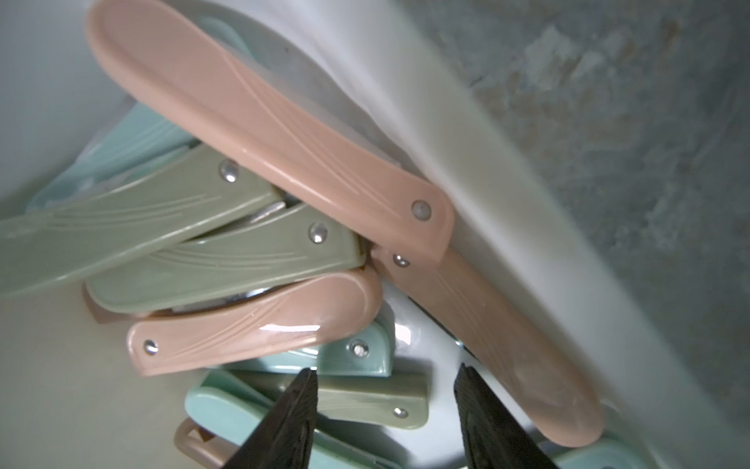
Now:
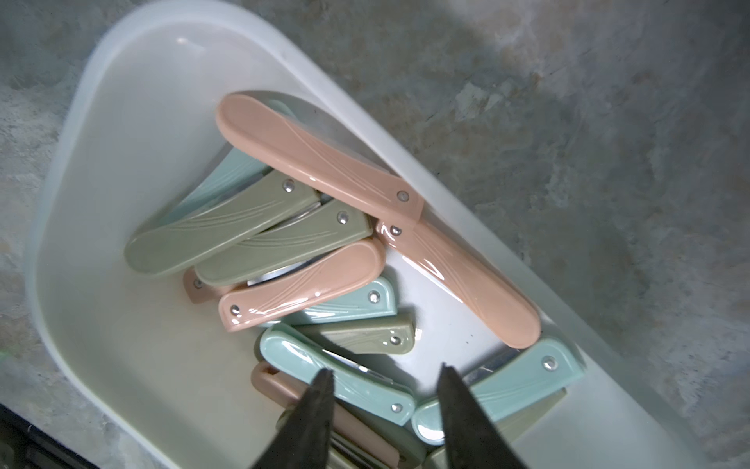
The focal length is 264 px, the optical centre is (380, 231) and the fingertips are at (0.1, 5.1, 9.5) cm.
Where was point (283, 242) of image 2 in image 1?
[221, 260]
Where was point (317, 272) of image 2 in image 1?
[273, 310]
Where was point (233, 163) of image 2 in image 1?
[141, 122]
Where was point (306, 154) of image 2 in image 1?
[260, 122]
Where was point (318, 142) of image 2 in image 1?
[283, 101]
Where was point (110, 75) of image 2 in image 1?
out of view
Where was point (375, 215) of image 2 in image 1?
[371, 237]
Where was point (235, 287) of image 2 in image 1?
[153, 313]
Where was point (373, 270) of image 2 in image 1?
[360, 315]
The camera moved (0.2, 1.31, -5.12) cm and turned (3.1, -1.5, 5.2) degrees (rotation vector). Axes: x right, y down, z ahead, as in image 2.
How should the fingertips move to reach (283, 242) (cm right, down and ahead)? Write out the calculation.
Same point in image 1: (221, 260)
Lens distortion: small
Corrected for the turn = (221, 260) rotated by (-3.1, 1.5, -5.2) degrees = (233, 288)
Shift in x = 233 − 283 = -50 px
Pixels from centre = 233 − 380 = -147 px
Depth = (focal length × move right − pixels from centre × move ahead) / shift = (264 × 0.2 − (-147) × (-5.12)) / (-50) = (52.8 − 752.64) / (-50) = -699.84 / (-50) = 14.0 cm
Right of the camera = (x − centre x) × depth / focal length = (283 − 380) × 14.0 / 264 = -5.1 cm
Down from the camera = (y − centre y) × depth / focal length = (242 − 231) × 14.0 / 264 = 0.6 cm
Offset = (right, down, depth) − fingertips = (-5.1, 0.6, 14.0) − (0.1, 5.1, 9.5) = (-5.2, -4.5, 4.5) cm
Would closing now pinch that exact spot? no
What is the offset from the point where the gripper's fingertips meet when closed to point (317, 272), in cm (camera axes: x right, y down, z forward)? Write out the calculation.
Same point in image 1: (273, 310)
Lens distortion: small
Corrected for the turn = (273, 310) rotated by (-3.1, 1.5, -5.2) degrees = (287, 334)
Shift in y = 334 − 272 = 62 px
Pixels from centre = 334 − 231 = 103 px
Depth = (focal length × move down − pixels from centre × move ahead) / shift = (264 × 1.31 − 103 × (-5.12)) / 62 = (345.84 − (-527.36)) / 62 = 873.2 / 62 = 14.1 cm
Right of the camera ≈ -3.4 cm
Down from the camera ≈ 2.0 cm
Offset = (right, down, depth) − fingertips = (-3.4, 2.0, 14.1) − (0.1, 5.1, 9.5) = (-3.5, -3.1, 4.6) cm
Would closing now pinch that exact spot? no
